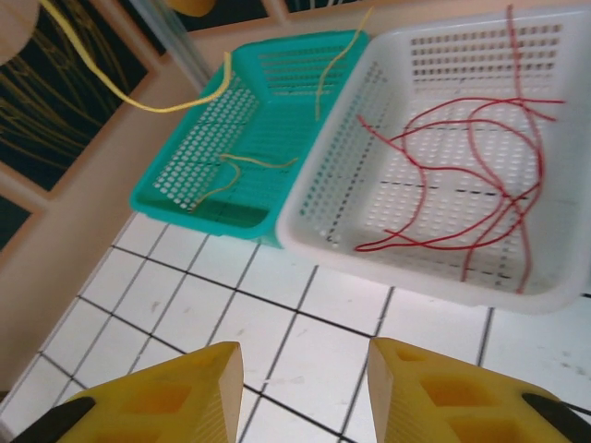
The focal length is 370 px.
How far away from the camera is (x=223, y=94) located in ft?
2.03

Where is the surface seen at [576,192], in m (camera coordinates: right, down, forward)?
(0.226, -0.026, 0.289)

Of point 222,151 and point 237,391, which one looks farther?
point 222,151

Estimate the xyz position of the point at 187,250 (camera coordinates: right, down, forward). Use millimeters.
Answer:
(-168, 40, 572)

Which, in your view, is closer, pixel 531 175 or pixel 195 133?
pixel 531 175

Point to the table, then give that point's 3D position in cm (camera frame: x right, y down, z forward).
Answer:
[185, 314], at (-15.3, 12.4, 50.7)

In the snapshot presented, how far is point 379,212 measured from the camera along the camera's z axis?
0.46 meters

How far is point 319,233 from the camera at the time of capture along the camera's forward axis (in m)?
0.42

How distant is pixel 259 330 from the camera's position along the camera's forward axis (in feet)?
1.46

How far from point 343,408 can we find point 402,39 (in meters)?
0.45

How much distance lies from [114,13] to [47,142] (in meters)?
0.27

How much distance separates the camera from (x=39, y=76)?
588 millimetres

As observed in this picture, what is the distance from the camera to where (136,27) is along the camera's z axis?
701 mm

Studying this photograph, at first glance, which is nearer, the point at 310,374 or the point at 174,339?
the point at 310,374

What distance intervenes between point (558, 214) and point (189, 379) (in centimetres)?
41.1

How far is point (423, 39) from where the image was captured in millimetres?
465

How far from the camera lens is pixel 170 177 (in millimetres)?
555

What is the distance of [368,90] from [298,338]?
0.32 m
